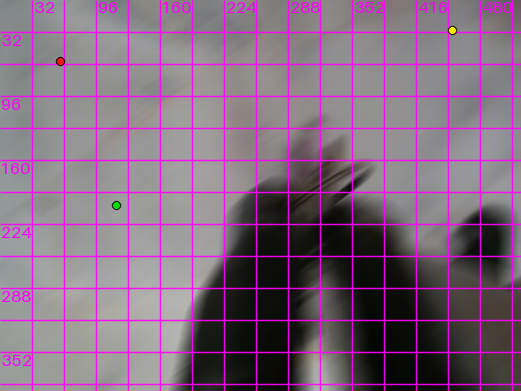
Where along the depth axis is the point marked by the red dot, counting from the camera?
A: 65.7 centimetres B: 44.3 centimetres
A
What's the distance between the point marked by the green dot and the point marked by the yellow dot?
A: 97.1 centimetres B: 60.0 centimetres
B
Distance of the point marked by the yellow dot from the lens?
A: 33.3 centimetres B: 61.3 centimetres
B
